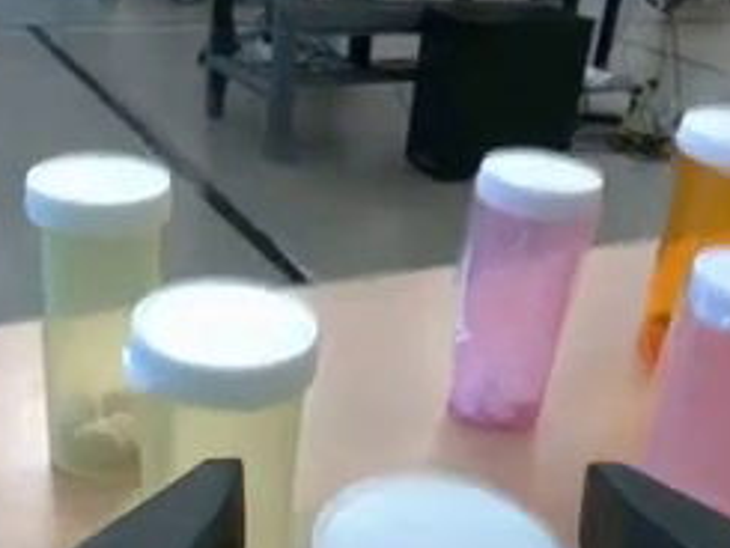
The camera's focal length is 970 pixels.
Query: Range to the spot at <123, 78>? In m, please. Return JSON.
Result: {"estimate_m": 3.94}
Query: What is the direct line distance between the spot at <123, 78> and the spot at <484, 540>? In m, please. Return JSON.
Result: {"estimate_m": 4.04}
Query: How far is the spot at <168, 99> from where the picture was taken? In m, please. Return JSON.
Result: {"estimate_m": 3.84}
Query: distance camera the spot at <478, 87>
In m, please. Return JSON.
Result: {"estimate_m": 3.22}
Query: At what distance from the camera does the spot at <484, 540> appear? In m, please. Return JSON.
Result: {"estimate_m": 0.10}
